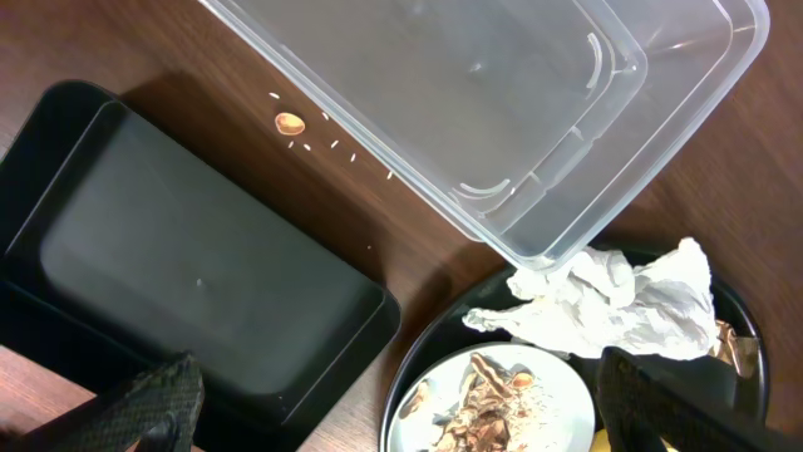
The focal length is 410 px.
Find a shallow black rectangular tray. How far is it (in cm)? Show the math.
Pixel: (93, 340)
Edges: (92, 391), (238, 188)
Size in the image = √((238 − 92)² + (391 − 188)²) = 250 px
True size ≈ 18.0 cm
Depth = focal length × true size / size in the image = 410 × 18.0 / 250 = 29.5 cm
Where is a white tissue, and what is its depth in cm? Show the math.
Pixel: (606, 303)
Edges: (463, 319), (712, 296)
Size in the image = √((712 − 463)² + (319 − 296)²) = 250 px
True size ≈ 21.0 cm
Depth = focal length × true size / size in the image = 410 × 21.0 / 250 = 34.4 cm
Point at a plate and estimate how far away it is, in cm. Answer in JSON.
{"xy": [567, 401], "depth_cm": 36.1}
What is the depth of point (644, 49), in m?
0.300
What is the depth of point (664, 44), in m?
0.282
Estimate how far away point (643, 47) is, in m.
0.301
